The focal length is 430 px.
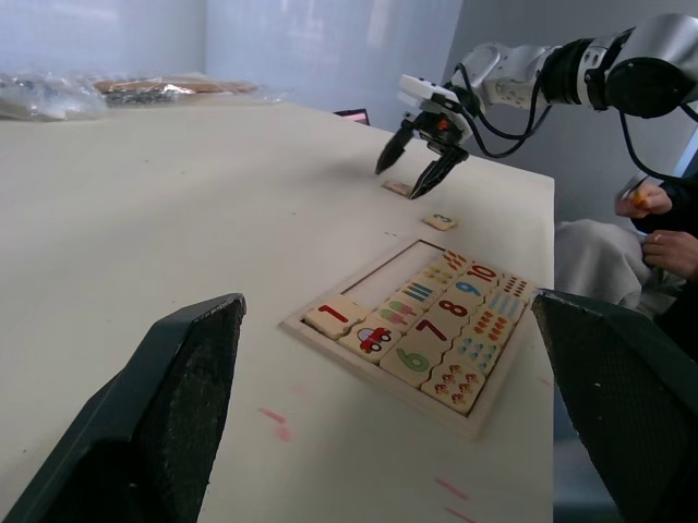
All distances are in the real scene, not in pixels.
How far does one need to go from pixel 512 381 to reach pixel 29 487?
10.13 inches

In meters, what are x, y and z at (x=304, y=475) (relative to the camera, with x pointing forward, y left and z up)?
(0.187, 0.020, -0.094)

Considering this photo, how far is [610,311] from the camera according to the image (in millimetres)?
80

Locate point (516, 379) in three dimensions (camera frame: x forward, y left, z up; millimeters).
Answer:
(267, -103, -75)

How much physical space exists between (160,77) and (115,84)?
0.12 metres

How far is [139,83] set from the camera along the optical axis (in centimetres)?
68.6

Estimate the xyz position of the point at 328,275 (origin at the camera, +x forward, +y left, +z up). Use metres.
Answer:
(0.336, 0.017, -0.013)

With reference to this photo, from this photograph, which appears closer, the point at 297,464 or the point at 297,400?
the point at 297,464

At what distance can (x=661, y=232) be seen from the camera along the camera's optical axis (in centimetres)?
89.0

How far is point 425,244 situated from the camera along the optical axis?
41.9cm

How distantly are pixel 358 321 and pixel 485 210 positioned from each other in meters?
0.31

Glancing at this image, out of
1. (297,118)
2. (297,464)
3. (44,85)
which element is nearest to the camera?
(297,464)

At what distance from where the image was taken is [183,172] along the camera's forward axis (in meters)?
0.46

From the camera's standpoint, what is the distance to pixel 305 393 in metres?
0.23

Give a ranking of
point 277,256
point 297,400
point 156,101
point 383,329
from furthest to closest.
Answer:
1. point 156,101
2. point 277,256
3. point 383,329
4. point 297,400

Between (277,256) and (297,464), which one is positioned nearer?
(297,464)

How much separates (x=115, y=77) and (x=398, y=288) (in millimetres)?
640

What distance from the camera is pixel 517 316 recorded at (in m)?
0.32

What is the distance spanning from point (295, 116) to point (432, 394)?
2.222 ft

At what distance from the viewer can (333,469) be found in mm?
192

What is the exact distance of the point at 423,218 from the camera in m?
0.47

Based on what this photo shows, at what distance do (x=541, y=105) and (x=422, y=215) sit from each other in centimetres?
19.5

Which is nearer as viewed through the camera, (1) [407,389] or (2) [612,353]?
(2) [612,353]
